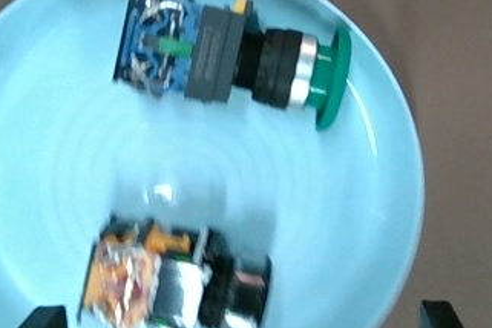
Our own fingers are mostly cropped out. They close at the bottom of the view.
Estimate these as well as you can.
### what's the side-to-side gap from the fingers to the light blue plate at (40, 146)
[centimeters] No need to be exact.
Left by 8 centimetres

### how far in front of the tool tip is the light blue plate at (40, 146), along the approach
[centimeters] No need to be exact.
Around 7 centimetres

